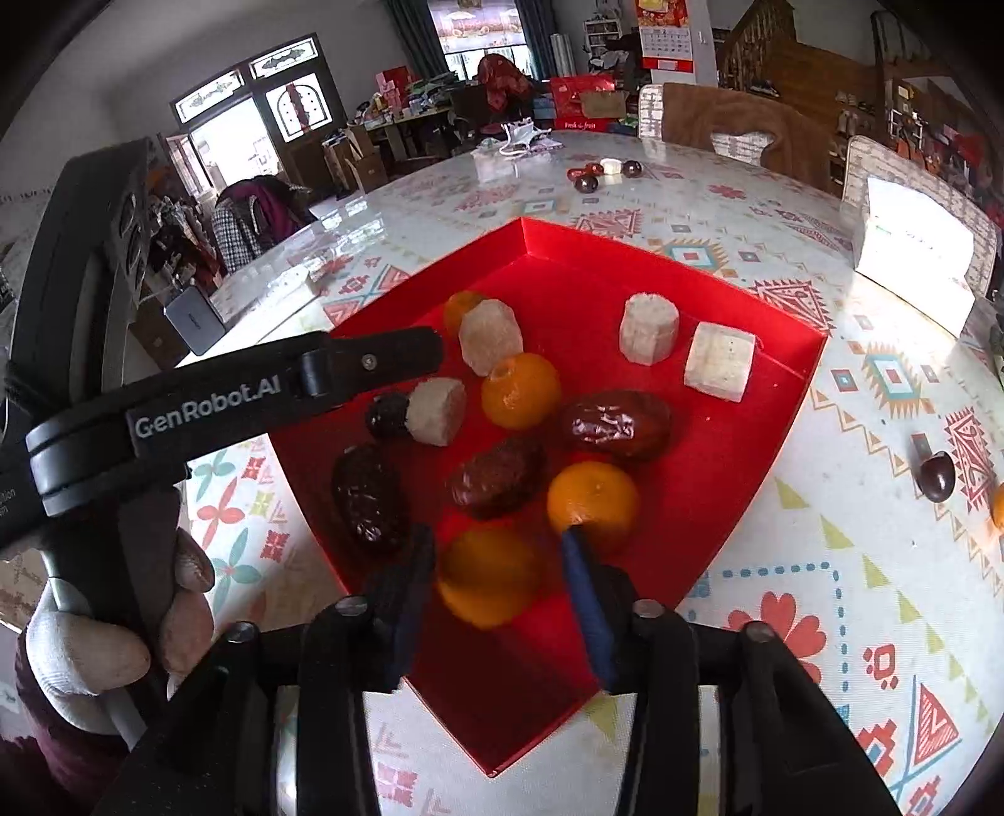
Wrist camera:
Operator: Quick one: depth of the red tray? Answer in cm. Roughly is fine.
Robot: 12 centimeters
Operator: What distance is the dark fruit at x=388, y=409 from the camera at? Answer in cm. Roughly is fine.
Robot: 18 centimeters
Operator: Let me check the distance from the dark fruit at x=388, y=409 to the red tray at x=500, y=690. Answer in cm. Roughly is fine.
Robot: 13 centimeters
